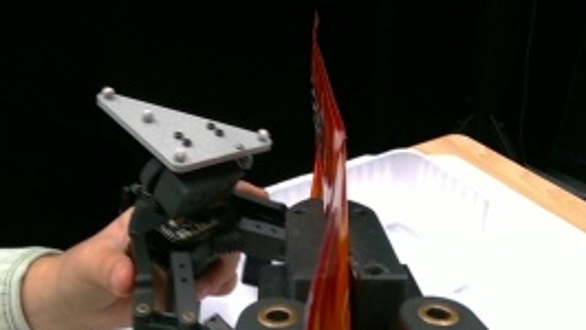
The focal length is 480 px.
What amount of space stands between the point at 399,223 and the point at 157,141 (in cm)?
37.1

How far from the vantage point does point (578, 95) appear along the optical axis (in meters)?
1.60

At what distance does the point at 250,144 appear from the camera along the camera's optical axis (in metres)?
0.27

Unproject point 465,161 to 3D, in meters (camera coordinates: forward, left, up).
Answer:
(0.679, -0.243, 0.004)

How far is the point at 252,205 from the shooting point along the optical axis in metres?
0.29

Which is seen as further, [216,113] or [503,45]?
[503,45]

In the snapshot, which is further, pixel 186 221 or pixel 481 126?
pixel 481 126

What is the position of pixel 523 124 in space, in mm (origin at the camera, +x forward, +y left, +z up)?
(1631, -773, 135)

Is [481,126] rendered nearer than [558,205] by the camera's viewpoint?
No

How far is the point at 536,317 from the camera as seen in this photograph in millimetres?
422

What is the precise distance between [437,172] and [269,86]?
0.90m

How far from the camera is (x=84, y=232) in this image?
4.150 ft

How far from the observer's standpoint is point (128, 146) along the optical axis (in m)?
1.23

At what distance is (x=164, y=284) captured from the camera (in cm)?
24.3

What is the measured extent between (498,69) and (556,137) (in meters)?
0.34

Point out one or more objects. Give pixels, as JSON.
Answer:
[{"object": "clear plastic container", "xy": [415, 203]}, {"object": "bag", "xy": [327, 126]}]

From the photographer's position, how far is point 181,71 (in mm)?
1211
